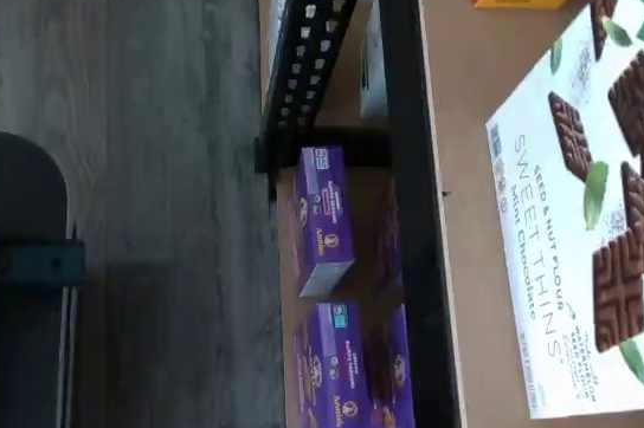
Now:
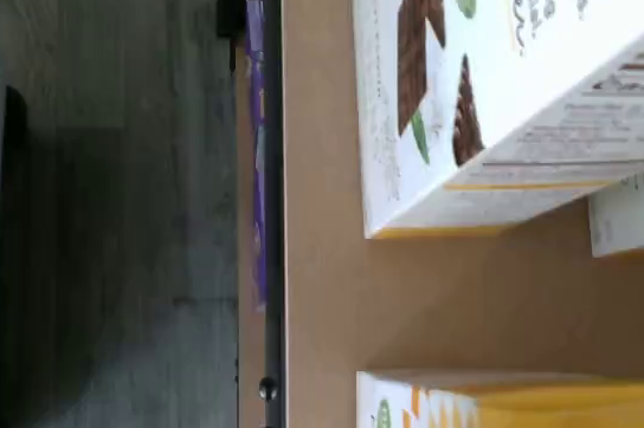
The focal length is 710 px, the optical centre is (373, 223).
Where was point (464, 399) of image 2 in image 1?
out of view
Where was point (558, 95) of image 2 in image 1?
out of view
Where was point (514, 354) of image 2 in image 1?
out of view
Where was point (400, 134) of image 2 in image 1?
[600, 350]
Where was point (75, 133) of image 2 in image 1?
[124, 268]
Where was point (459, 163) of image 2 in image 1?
out of view
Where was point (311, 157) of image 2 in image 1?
[479, 347]
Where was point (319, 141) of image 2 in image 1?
[484, 332]
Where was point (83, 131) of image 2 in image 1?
[132, 267]
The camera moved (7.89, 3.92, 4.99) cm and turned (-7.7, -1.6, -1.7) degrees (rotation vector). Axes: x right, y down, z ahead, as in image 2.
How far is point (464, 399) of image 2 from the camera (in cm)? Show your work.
Same point in image 1: out of view, so can't triangulate
Depth ~ 13.8 cm
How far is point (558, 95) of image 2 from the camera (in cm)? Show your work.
Same point in image 1: out of view, so can't triangulate
Depth ~ 11.5 cm
